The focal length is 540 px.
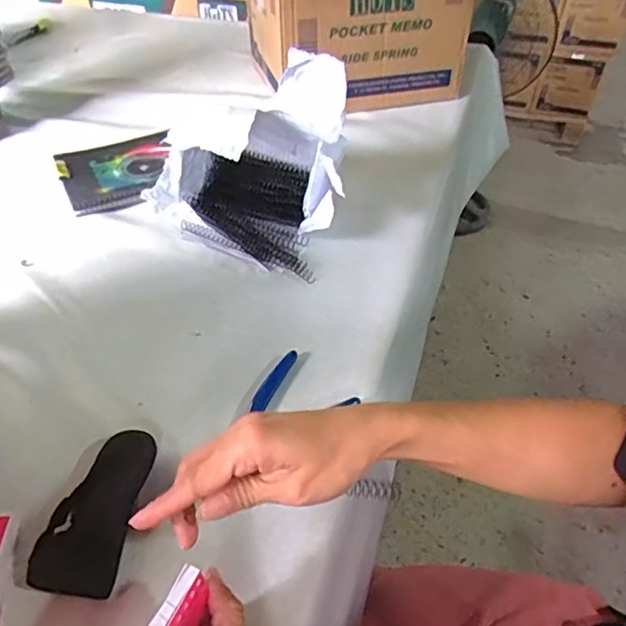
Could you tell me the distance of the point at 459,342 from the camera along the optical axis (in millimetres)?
1598

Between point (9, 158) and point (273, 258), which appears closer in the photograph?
point (273, 258)

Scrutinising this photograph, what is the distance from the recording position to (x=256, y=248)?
0.61m

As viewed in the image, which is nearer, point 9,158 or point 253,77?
point 9,158

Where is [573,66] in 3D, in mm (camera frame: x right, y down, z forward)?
(1083, -1022, 2255)

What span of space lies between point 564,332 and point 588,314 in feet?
0.36

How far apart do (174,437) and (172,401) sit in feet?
0.12

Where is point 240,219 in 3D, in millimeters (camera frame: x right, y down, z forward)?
(-86, -110, 641)

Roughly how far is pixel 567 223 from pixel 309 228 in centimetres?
173.4

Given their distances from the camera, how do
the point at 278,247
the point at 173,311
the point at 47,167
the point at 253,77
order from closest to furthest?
1. the point at 173,311
2. the point at 278,247
3. the point at 47,167
4. the point at 253,77

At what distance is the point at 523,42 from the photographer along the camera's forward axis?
2.08m

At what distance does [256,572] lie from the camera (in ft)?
1.20

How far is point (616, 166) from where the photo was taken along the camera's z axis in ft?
7.45

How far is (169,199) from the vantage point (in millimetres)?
640

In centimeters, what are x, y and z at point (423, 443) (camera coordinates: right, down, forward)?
(6.8, 8.0, 33.2)

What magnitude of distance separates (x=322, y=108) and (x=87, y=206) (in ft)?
1.03

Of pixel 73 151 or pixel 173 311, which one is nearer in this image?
pixel 173 311

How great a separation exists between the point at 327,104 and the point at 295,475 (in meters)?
0.42

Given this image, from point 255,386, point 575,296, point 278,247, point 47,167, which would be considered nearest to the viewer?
point 255,386

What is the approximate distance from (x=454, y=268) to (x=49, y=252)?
4.733 ft

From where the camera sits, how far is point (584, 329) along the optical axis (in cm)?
162.0

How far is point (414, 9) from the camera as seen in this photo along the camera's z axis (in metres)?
0.79

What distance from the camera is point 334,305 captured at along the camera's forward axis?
0.56m
